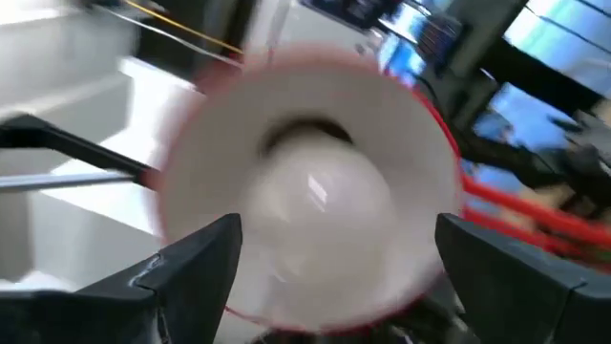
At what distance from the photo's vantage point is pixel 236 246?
0.101m

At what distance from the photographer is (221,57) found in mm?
2912

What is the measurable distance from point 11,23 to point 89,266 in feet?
6.273

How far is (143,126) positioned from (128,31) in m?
0.982

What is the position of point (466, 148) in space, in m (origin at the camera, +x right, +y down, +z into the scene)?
(0.244, -0.038, 0.486)

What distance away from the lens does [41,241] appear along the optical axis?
2.609 m

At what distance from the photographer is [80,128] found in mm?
2740

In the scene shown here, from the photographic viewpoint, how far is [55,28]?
216.1 cm

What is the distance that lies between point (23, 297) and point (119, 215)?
9.881 ft

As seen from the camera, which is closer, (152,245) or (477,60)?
(477,60)

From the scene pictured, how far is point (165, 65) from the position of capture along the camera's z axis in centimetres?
315.9

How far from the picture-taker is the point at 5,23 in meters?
1.848

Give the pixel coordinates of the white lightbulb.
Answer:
(320,204)

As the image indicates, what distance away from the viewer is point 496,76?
2.501ft

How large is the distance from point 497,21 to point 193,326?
860 mm

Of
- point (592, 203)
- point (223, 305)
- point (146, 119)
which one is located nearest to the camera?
point (223, 305)

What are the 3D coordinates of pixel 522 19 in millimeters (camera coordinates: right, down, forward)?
(474, -344, 689)

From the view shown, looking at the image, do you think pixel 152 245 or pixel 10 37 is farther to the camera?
pixel 152 245
